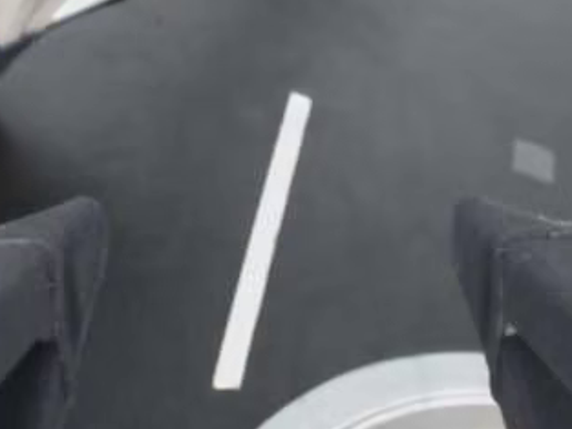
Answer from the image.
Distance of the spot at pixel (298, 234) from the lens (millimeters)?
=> 441
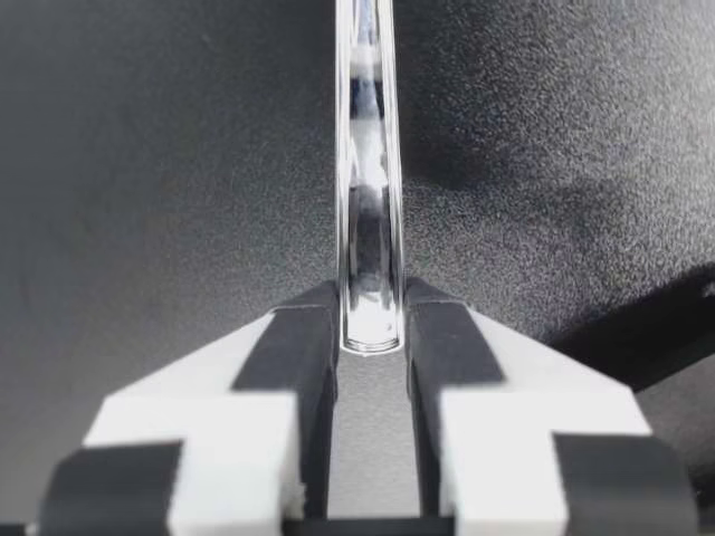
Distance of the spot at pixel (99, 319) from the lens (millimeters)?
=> 221
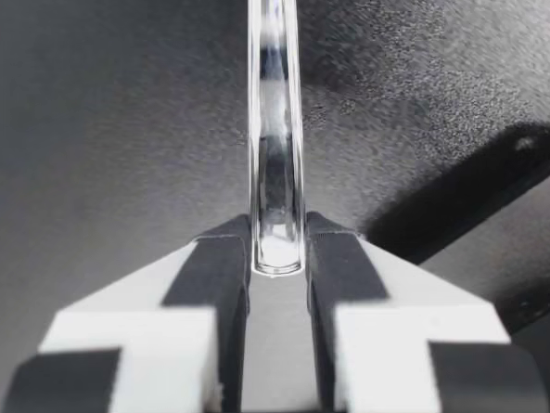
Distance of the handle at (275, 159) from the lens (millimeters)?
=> 136
